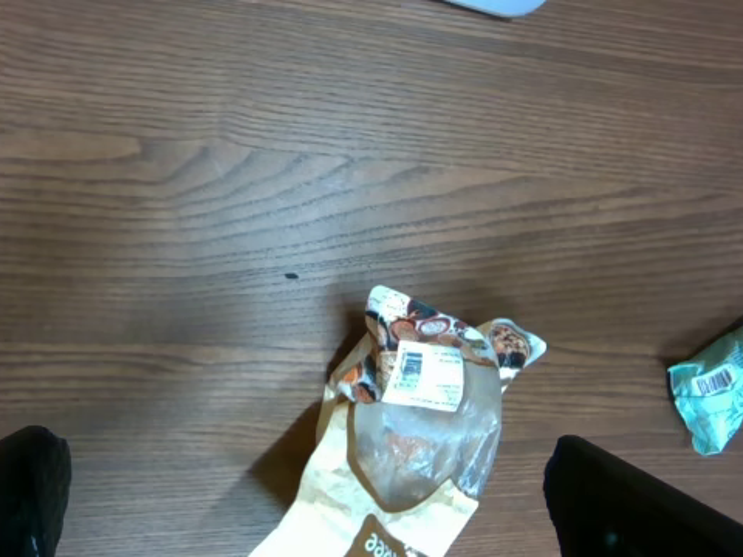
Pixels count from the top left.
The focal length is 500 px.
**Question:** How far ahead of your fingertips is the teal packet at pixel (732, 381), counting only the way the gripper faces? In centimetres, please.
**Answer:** Roughly 23.4 cm.

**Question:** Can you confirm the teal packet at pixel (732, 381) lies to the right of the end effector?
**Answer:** Yes.

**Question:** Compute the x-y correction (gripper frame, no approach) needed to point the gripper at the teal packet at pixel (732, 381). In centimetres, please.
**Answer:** Right by 32.4 cm; down by 16.2 cm.

